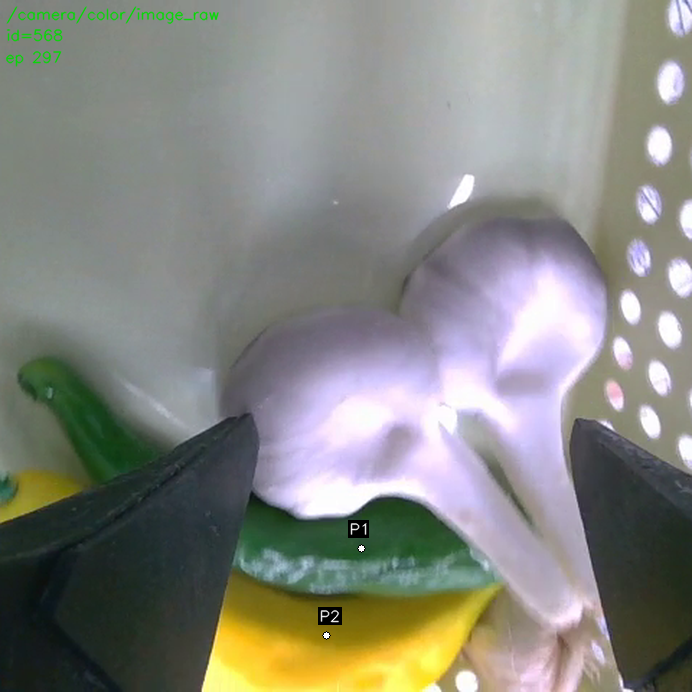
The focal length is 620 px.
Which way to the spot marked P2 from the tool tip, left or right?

Should be left.

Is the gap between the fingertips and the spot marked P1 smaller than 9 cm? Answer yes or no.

yes

